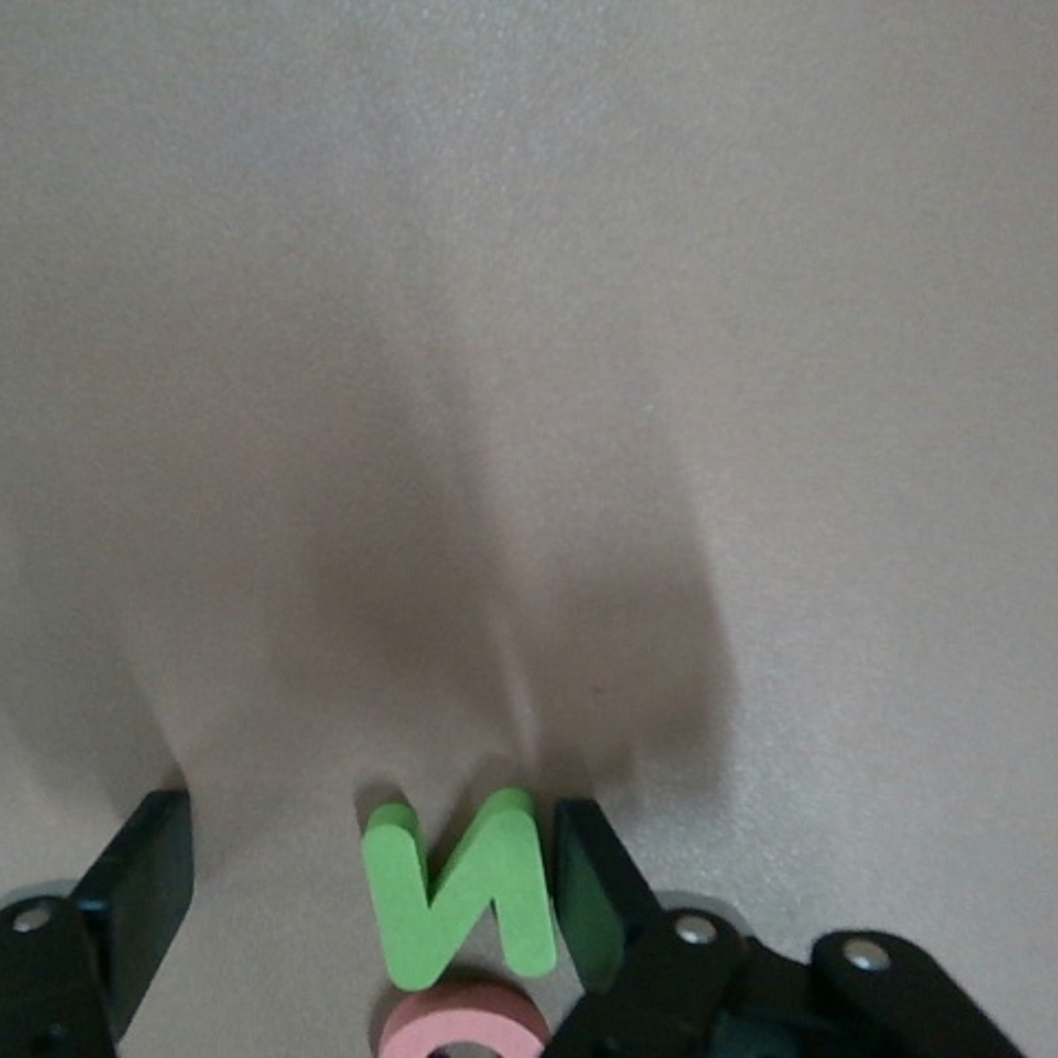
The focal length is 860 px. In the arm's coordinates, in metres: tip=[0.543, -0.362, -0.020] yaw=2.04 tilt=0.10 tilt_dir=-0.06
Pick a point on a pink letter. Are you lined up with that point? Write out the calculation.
Pink letter: pixel (463, 1026)
Where the gripper would land: (372, 861)
Offset right in the picture: about 0.017 m
Offset up in the picture: about -0.021 m
Picture right, in the arm's axes = (cos(yaw), sin(yaw)) = (cos(2.04), sin(2.04)) = (-0.452, 0.892)
Picture up, in the arm's axes = (-sin(yaw), cos(yaw)) = (-0.892, -0.452)
Move = offset right * picture right + offset up * picture up = 0.017 * (-0.452, 0.892) + (-0.021) * (-0.892, -0.452) = (0.011, 0.025) m
New position = tip + move = (0.543, -0.362) + (0.011, 0.025) = (0.554, -0.337) m
Length of the move = sqrt(0.011^2 + 0.025^2) = 0.027 m
Lined up (within 0.02 m)? 0.027 >= 0.02, so no
